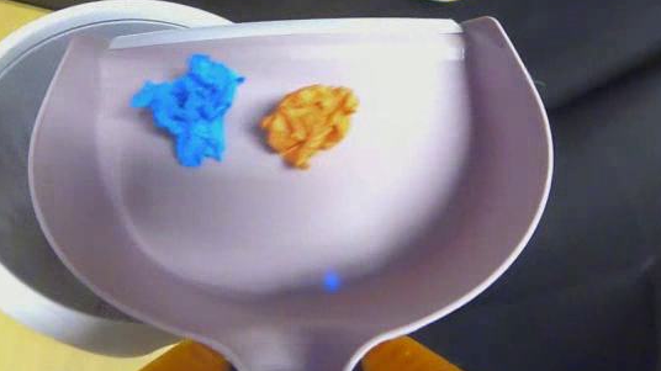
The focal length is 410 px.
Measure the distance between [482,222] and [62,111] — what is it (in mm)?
180

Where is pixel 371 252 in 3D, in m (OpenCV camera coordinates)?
(0.017, 0.030, 0.155)

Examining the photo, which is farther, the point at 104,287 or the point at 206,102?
the point at 206,102

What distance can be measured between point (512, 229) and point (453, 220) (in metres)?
0.030

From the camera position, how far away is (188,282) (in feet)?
0.465

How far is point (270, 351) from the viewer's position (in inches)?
4.42

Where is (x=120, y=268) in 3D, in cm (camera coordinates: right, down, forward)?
(-7.5, 3.6, 12.6)

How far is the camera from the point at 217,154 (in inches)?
6.25

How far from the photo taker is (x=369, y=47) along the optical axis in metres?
0.169

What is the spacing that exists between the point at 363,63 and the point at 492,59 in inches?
2.43

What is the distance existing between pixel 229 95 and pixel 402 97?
7.6 cm

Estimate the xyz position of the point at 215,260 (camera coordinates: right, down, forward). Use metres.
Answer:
(-0.045, 0.034, 0.149)

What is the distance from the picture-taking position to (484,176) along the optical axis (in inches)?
6.21

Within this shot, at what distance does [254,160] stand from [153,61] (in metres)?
0.073

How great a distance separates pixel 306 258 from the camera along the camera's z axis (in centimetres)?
15.2

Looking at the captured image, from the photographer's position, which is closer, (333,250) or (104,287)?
(104,287)

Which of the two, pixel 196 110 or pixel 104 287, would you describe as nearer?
pixel 104 287

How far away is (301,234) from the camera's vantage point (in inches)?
6.12

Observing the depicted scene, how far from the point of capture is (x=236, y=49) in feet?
0.535

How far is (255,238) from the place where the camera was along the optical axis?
0.503ft

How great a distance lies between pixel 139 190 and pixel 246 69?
76 millimetres
